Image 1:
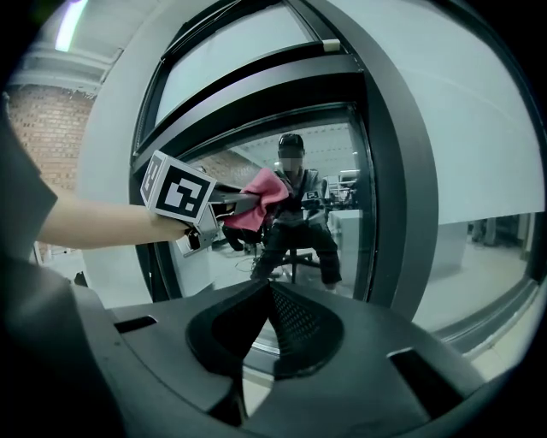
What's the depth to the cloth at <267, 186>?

24.0 centimetres

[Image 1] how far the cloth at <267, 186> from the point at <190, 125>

25.2 centimetres

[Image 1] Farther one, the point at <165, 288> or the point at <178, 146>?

The point at <165, 288>

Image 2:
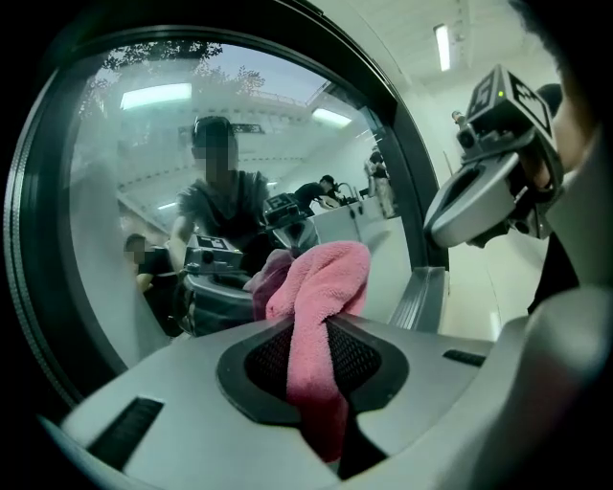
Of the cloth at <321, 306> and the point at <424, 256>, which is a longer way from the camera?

The point at <424, 256>

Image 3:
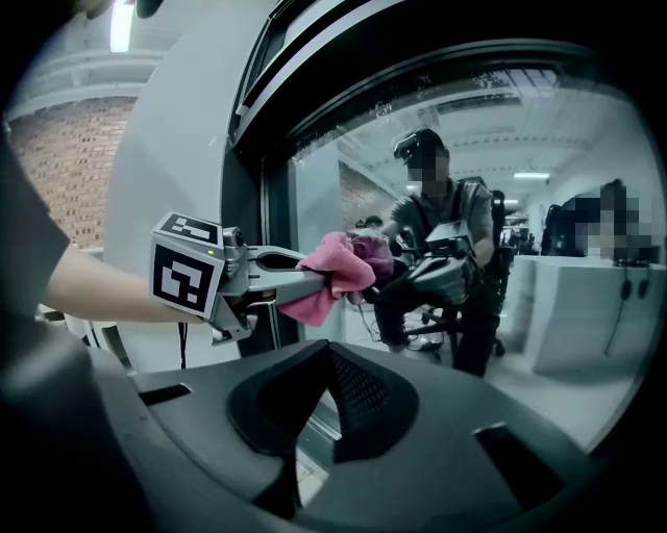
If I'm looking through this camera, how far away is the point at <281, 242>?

39.9 centimetres

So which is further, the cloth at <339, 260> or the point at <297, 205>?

The point at <297, 205>

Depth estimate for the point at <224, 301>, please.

12.6 centimetres

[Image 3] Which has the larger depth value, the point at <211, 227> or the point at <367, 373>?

The point at <211, 227>

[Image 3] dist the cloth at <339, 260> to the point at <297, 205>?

34.1 centimetres

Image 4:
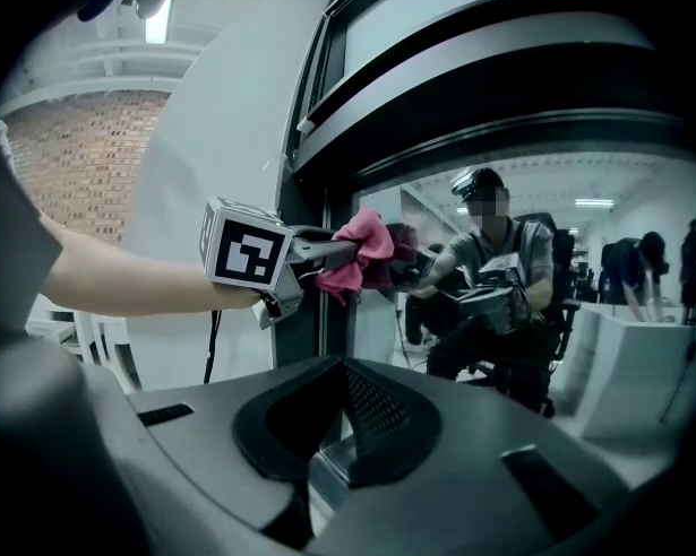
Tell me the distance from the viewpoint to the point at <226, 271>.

12.7 centimetres

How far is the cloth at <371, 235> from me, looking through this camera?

22.1 centimetres

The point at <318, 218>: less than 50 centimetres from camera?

Yes

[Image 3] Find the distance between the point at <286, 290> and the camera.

17.0 centimetres

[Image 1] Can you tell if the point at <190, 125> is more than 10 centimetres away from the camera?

Yes

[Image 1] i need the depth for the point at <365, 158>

21.2 centimetres

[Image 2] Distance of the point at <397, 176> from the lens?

51.6 centimetres

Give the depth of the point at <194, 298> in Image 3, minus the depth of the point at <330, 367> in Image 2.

2.0 centimetres

